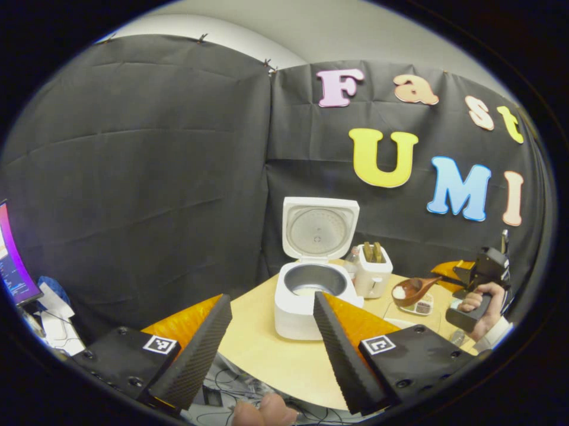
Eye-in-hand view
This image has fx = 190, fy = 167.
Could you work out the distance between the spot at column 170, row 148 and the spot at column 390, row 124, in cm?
My estimate is 107.8 centimetres.
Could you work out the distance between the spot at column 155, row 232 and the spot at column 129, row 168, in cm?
My estimate is 34.1 centimetres.
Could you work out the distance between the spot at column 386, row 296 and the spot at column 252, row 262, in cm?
My estimate is 88.9 centimetres.
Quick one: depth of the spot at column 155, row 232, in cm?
Around 69.4 centimetres.
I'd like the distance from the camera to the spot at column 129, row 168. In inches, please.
It's 21.2 inches away.
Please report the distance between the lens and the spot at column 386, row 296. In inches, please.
26.4 inches or so.
